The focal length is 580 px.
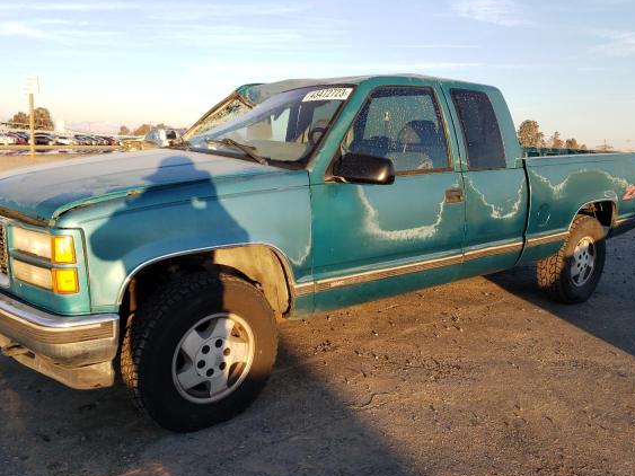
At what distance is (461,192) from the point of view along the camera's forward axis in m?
4.08

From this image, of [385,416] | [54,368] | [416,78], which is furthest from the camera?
[416,78]

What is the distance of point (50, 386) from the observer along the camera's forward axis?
353cm

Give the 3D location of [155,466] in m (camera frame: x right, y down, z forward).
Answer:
(-0.77, 1.08, 2.75)

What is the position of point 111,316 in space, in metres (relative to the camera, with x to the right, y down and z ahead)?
(-0.96, 0.36, 2.69)

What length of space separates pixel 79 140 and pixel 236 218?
245 ft

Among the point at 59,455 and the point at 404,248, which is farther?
the point at 404,248

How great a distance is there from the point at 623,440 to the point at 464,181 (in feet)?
6.13

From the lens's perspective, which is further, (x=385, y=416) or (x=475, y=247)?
(x=475, y=247)

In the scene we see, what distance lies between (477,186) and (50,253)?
2865 mm

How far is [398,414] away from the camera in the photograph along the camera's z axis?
3.30 metres

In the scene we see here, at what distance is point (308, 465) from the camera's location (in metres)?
2.78

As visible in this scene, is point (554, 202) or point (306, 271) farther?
point (554, 202)

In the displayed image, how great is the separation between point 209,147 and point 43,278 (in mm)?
1552

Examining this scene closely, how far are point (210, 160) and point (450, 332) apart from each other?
2409 millimetres

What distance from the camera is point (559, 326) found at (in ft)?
16.1

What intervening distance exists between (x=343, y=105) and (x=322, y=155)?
421 mm

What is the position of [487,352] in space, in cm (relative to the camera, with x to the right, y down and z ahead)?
(124, 83, 426)

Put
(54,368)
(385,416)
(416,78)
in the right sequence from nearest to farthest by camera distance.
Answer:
(54,368), (385,416), (416,78)

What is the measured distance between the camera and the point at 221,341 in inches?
122

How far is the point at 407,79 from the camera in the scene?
158 inches

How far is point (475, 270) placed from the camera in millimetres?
4359

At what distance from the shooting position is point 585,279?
5.53 meters
